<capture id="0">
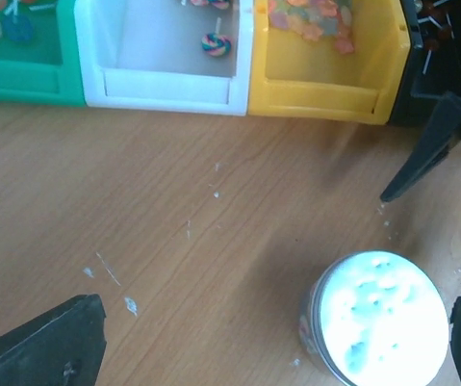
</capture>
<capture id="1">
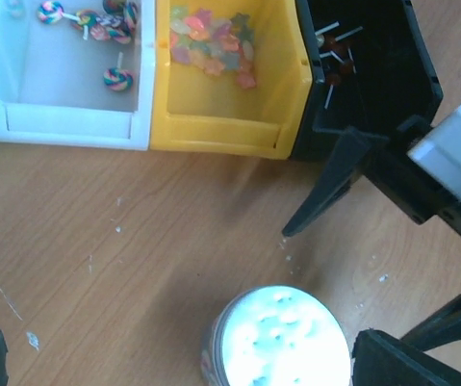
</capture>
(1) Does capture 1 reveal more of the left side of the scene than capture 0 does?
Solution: no
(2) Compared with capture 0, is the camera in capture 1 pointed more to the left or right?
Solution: right
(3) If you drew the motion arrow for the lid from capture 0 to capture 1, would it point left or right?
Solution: left
